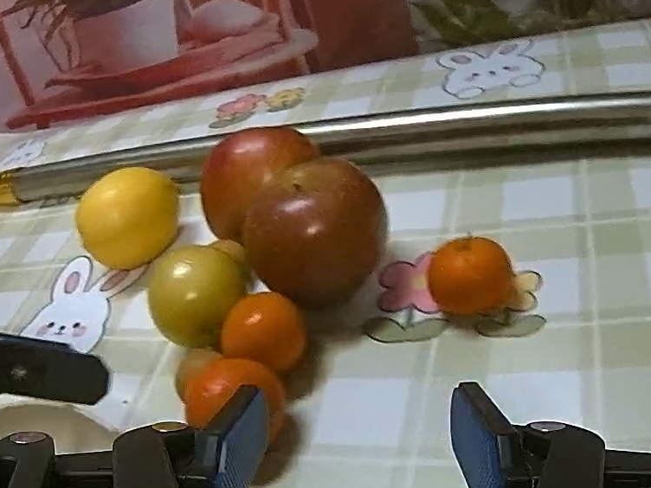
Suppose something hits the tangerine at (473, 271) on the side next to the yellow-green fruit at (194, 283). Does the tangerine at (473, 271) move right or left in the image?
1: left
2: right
2
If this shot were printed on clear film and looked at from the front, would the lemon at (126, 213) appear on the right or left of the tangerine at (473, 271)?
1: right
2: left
2
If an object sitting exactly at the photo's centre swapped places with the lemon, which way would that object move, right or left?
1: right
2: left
2
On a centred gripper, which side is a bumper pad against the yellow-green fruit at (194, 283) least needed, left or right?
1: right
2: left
1
